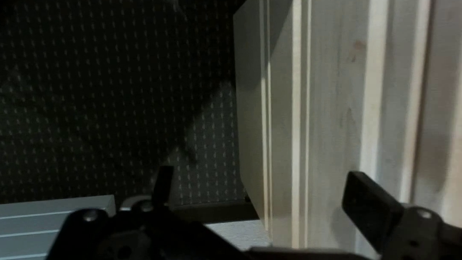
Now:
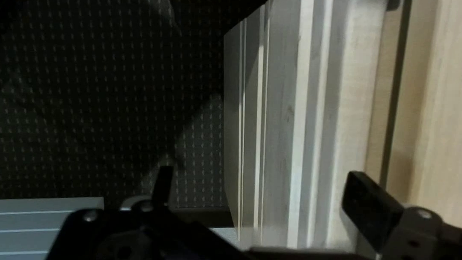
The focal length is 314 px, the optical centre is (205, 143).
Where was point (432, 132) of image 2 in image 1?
out of view
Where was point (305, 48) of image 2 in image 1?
out of view
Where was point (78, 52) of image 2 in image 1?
[79, 44]
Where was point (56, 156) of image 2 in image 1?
[61, 157]
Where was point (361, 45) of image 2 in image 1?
out of view
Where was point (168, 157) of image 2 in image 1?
[178, 151]
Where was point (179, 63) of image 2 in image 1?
[185, 50]
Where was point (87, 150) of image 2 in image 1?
[92, 148]
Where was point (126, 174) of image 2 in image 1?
[135, 172]
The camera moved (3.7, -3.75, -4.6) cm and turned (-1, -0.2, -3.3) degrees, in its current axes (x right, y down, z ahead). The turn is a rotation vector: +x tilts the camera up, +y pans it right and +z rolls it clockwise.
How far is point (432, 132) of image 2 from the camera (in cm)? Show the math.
Same point in image 1: out of view, so can't triangulate
Depth by eye ≈ 13.6 cm
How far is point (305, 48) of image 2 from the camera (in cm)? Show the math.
Same point in image 1: out of view, so can't triangulate
Depth by eye ≈ 22.2 cm
